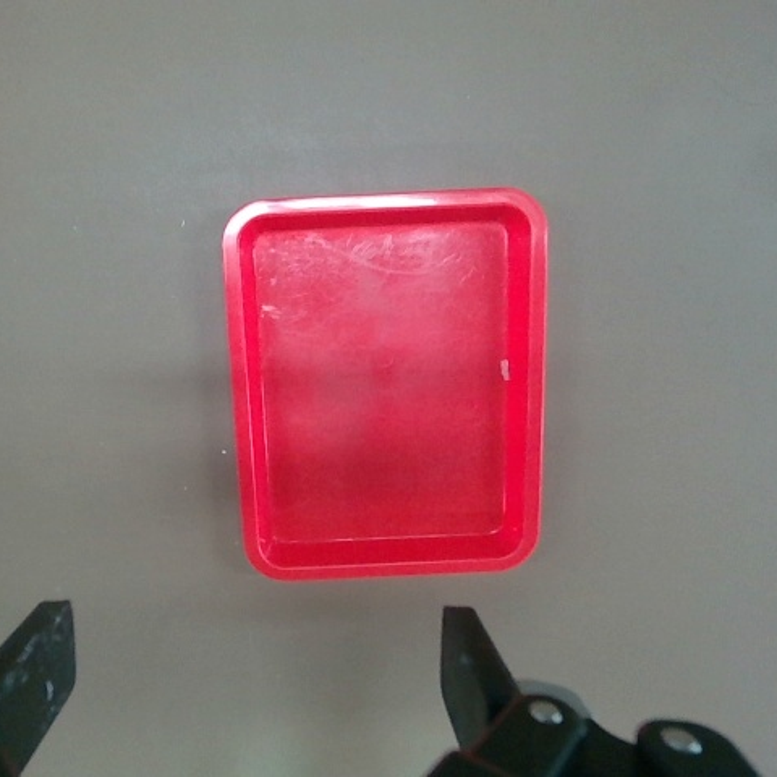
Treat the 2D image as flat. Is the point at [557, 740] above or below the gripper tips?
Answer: below
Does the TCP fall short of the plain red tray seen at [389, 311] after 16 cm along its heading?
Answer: yes
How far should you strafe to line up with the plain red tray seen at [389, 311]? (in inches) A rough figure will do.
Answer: right by 3 in
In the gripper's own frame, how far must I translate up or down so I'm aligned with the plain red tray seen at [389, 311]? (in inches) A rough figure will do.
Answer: up by 3 in
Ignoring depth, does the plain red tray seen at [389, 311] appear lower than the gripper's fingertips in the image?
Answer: no
